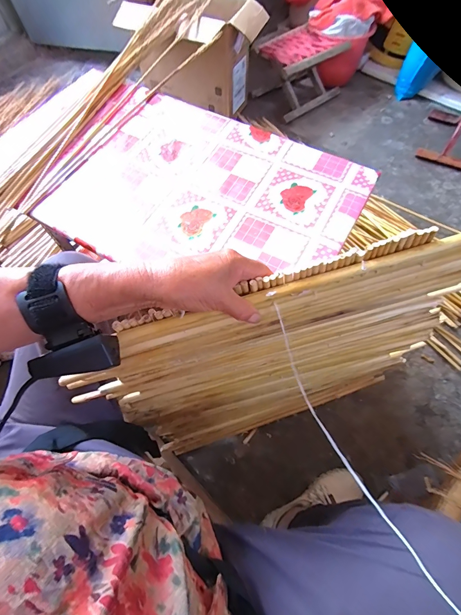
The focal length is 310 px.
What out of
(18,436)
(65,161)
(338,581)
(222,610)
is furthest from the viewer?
(65,161)

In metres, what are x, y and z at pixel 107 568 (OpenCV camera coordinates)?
(-0.079, 0.168, 0.200)

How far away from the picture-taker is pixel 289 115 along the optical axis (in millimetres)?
1117

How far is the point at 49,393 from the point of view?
1.274ft

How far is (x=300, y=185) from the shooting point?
631 millimetres

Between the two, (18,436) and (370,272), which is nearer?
(370,272)

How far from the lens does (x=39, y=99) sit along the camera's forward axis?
1.216m

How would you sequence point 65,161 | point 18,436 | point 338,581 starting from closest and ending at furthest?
point 338,581 → point 18,436 → point 65,161

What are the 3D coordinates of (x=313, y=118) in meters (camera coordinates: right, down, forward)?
(0.295, -0.669, 1.107)

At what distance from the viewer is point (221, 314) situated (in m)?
0.314

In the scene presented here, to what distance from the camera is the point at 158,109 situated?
735 mm

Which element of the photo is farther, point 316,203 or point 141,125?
point 141,125

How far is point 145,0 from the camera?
92.9 centimetres

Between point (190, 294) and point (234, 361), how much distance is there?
181 millimetres

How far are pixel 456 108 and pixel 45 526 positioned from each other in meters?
1.498

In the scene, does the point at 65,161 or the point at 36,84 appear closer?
the point at 65,161

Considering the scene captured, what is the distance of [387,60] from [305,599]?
60.66 inches

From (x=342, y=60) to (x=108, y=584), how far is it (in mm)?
1420

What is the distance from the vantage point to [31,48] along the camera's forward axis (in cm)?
129.0

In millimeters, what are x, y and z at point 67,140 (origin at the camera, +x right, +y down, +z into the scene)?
(-358, -368, 687)

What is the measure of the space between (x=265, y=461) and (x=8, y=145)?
4.534 ft

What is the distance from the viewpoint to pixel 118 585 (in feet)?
0.642

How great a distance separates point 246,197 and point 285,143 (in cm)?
16.8
